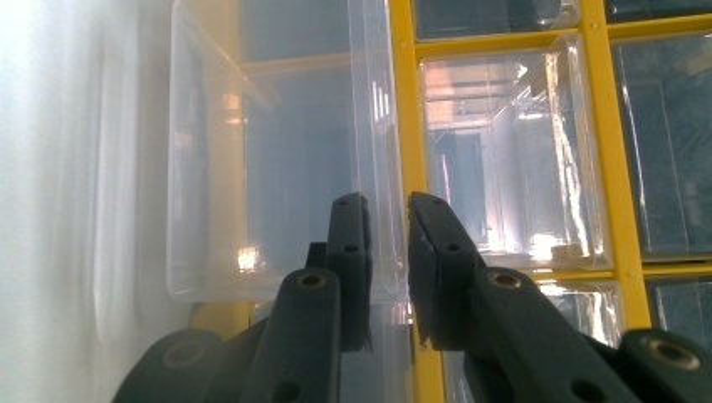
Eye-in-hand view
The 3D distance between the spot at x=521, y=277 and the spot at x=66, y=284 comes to 130 millimetres.
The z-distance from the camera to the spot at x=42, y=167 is 108 millimetres.
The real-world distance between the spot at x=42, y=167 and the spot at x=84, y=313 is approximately 48 millimetres.
